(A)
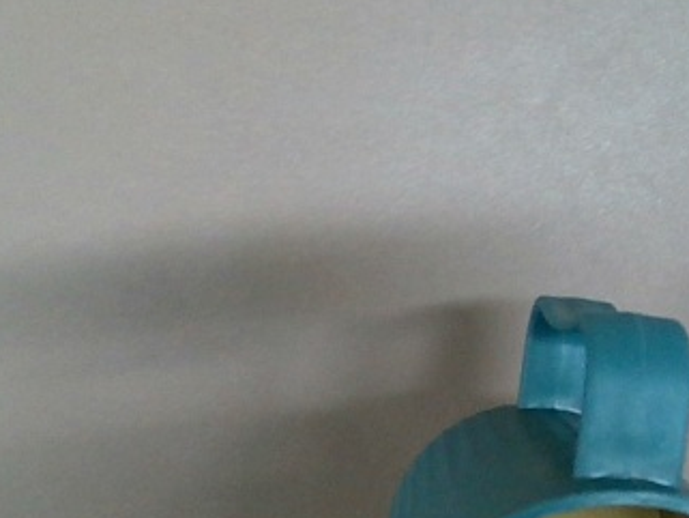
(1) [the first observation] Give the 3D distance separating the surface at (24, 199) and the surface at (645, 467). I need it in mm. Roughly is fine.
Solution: That's roughly 217 mm.
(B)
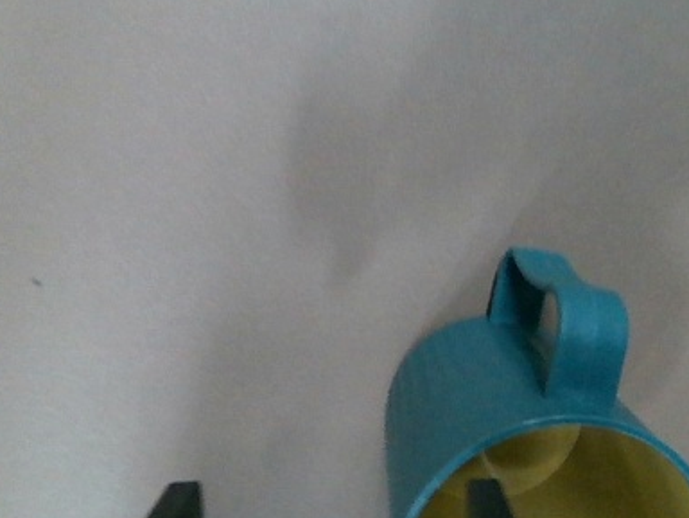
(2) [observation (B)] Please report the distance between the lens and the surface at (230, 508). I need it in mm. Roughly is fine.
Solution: It's about 269 mm away.
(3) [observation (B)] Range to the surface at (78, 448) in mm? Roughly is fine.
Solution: I'd say 266 mm.
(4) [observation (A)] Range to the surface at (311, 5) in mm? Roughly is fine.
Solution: 259 mm.
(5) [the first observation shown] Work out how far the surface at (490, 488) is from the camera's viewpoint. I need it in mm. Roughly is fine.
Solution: 135 mm from the camera.
